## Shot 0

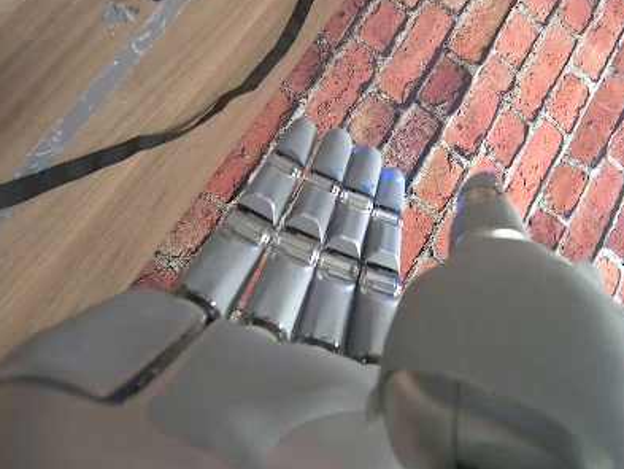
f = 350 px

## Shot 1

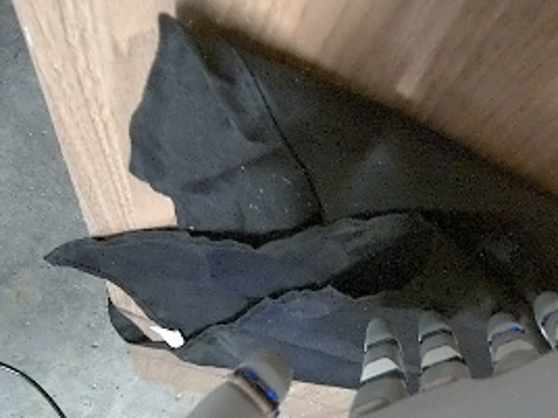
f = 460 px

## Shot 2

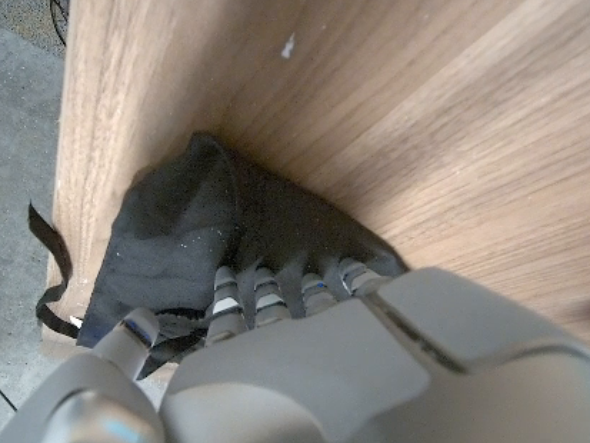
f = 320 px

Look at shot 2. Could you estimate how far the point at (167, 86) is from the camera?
4.4 inches

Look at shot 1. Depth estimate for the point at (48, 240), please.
36.4 inches

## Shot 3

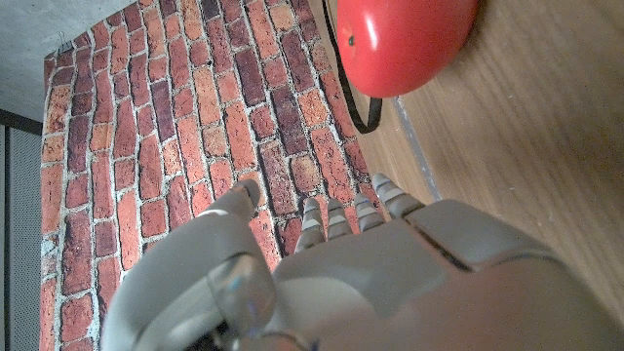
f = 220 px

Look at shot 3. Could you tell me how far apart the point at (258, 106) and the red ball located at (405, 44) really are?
20.6 inches

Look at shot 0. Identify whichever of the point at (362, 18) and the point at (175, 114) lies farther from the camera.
the point at (362, 18)

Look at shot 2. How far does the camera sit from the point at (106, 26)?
3.7 inches

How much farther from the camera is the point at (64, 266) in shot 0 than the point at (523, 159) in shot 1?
7.5 inches

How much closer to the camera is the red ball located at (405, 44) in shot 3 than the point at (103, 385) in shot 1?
28.9 inches

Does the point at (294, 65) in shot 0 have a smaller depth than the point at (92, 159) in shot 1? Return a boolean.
false

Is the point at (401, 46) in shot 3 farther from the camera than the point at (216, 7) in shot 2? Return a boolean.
true

